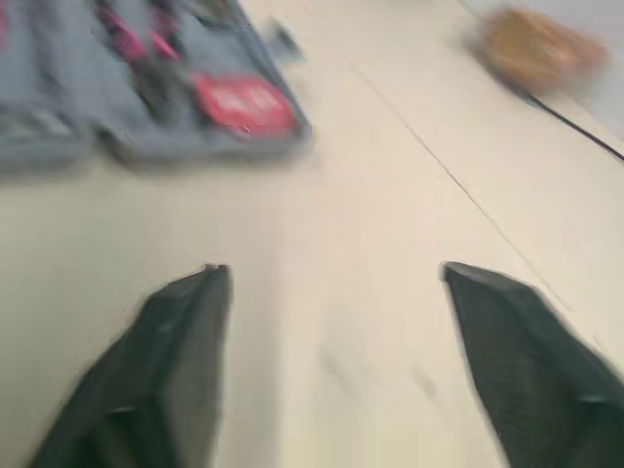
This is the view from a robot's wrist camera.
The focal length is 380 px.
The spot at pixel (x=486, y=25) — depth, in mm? Approx. 497 mm
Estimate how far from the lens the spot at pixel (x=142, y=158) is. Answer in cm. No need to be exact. Approx. 21 cm
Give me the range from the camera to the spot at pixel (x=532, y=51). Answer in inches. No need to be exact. Approx. 18 in
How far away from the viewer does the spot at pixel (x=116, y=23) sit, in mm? Approx. 256 mm
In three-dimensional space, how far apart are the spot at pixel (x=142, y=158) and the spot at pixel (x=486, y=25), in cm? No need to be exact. Approx. 49 cm
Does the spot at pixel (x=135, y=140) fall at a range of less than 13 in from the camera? Yep
